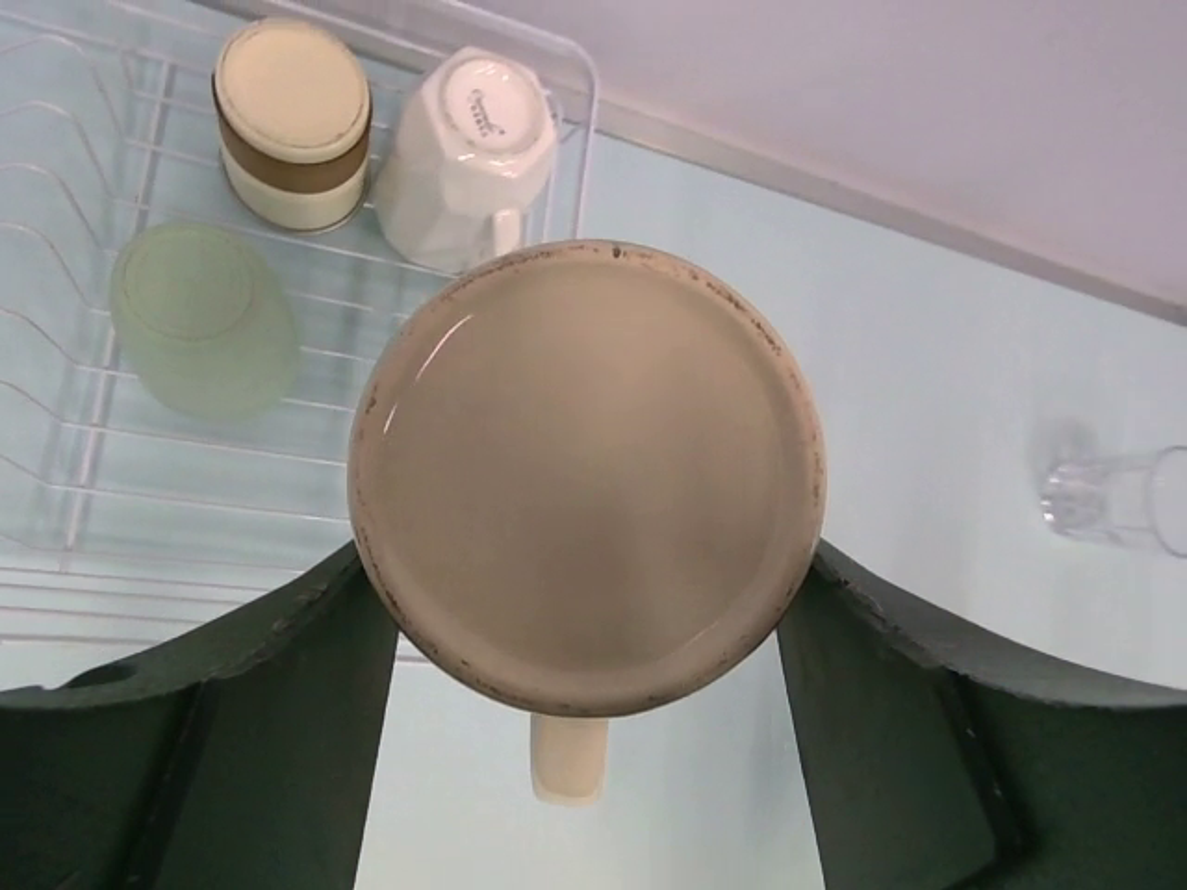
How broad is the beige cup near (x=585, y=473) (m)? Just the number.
0.075
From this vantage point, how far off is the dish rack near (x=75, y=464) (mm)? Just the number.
367
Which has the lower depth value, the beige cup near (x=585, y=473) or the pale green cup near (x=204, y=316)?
beige cup
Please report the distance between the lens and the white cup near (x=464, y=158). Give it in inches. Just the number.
12.7
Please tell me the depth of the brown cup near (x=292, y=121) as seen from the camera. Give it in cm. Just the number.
32.1
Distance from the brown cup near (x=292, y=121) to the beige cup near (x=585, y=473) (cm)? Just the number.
28.9
